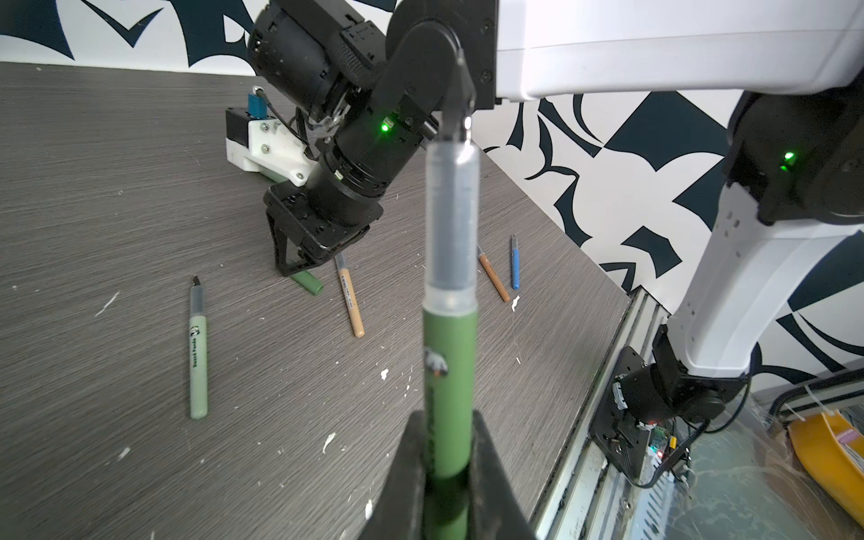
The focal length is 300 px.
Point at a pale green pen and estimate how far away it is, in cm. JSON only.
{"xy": [198, 356], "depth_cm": 25.1}
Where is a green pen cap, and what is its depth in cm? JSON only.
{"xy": [306, 282], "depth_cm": 33.4}
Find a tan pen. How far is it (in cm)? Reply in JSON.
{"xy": [350, 299], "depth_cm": 34.1}
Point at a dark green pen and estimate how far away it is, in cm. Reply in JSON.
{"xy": [449, 356], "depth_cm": 6.0}
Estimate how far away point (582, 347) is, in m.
0.477
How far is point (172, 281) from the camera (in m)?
0.283
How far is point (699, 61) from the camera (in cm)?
16.4
